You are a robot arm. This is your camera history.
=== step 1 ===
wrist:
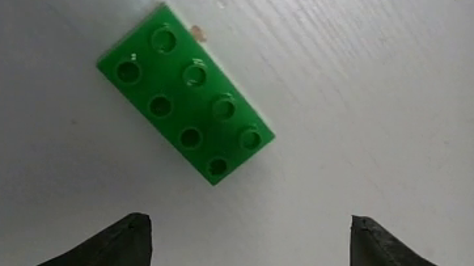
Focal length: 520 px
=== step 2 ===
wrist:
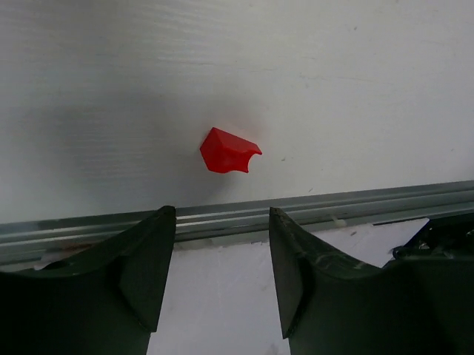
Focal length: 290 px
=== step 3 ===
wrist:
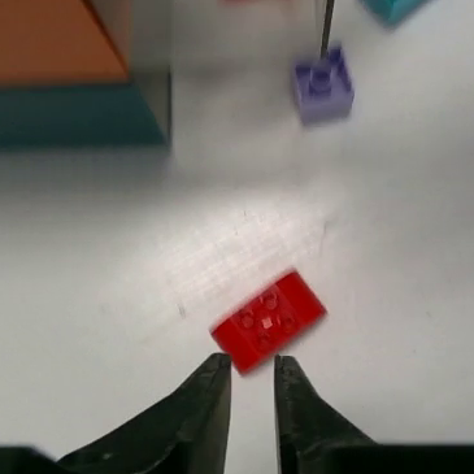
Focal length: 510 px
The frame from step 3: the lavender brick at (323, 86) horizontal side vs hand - Right
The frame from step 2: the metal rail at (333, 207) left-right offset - Right: 9.4 cm
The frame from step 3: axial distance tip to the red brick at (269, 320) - 9.3 cm
